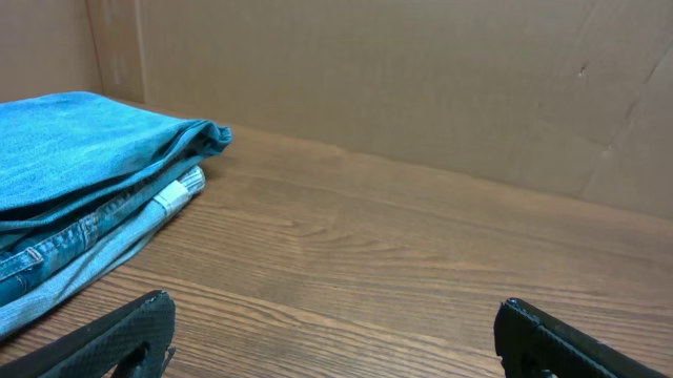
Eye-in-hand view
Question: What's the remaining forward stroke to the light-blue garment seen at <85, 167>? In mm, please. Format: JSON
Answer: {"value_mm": 184}

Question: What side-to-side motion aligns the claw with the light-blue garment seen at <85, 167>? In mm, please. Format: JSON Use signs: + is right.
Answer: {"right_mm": -206}

